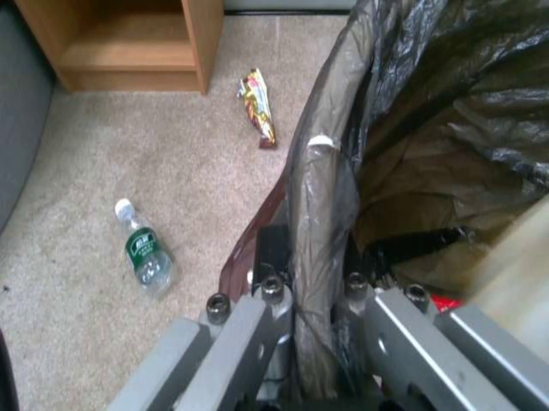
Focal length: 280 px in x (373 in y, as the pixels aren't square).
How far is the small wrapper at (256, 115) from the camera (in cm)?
69.1
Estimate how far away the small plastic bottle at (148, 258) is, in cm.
53.6
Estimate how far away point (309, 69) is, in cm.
81.4
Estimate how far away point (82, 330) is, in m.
0.526
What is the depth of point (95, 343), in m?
0.515
